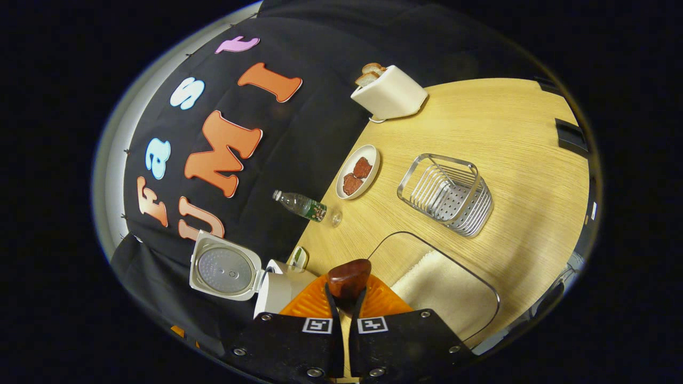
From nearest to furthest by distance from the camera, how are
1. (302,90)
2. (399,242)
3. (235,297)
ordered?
(399,242)
(235,297)
(302,90)

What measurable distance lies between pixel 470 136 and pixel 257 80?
0.829m

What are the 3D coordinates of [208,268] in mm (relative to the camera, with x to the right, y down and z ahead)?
(-397, 241, 337)

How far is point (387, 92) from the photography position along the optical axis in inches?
14.15

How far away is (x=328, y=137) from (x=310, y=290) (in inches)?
29.23

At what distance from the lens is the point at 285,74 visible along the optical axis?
555mm

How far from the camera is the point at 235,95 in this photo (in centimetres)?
51.3

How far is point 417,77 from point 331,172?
2.503 ft

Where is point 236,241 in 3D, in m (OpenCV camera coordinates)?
(-0.581, 0.278, 0.760)

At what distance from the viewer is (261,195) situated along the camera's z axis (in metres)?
0.728

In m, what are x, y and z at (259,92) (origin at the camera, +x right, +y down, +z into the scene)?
(-0.378, -0.520, 0.551)

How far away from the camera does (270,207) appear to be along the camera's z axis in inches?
30.05

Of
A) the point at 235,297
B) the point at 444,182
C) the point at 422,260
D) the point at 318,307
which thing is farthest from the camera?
the point at 235,297

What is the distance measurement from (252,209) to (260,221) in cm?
7.9

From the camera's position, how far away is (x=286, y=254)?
0.890m

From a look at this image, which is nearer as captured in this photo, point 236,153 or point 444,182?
point 444,182

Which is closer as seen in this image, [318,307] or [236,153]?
[318,307]

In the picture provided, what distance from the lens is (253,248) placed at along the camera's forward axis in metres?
0.809

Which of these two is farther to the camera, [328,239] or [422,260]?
[328,239]

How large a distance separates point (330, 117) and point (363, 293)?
777 millimetres

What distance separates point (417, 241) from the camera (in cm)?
26.6

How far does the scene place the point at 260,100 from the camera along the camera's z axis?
0.569 meters

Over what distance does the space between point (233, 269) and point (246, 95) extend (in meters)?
0.776
